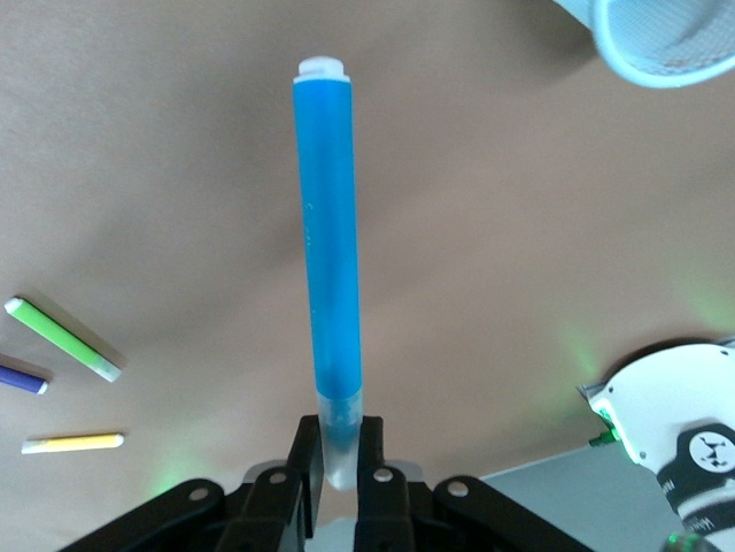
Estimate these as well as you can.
Please report the distance between the lens and the blue cup at (x=666, y=41). Measure in centimetres. Roughly is fine.
Answer: 21
Please report the distance between the lens and the blue marker at (x=327, y=230). Measure in centimetres. Roughly is fine.
Answer: 12
Please report the distance between the lens and the point at (x=157, y=524). Measure in centimetres. Roughly is fine.
Answer: 10
Please report the distance between the lens and the point at (x=713, y=182). Measure in centimetres. Roughly is fine.
Answer: 34
Please report the distance between the lens and the point at (x=364, y=131). Measure in centimetres. Roughly is fine.
Answer: 30
Please report the distance between the lens and the point at (x=167, y=399). Measure in centimetres. Roughly is fine.
Answer: 54
